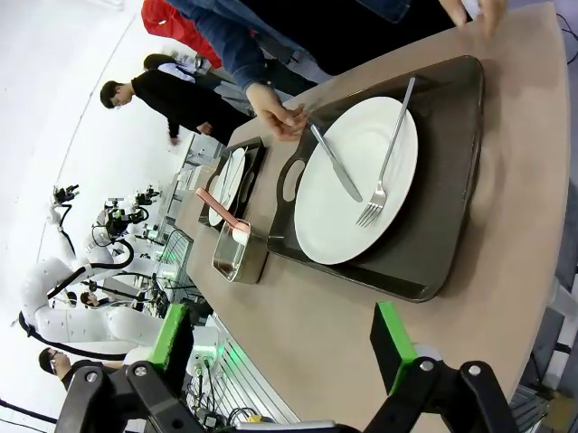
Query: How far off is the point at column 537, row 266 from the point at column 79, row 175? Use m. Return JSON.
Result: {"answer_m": 5.04}
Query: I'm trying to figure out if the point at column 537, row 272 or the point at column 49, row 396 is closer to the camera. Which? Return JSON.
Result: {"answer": "point at column 537, row 272"}
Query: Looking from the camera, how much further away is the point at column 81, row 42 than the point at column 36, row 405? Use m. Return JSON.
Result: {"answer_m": 0.77}
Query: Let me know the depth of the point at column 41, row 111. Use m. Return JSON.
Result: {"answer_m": 3.50}
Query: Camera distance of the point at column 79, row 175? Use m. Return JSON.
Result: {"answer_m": 4.03}
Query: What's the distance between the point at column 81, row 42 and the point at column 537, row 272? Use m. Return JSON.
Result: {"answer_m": 5.40}
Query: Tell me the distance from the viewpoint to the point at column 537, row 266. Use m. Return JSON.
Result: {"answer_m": 0.22}
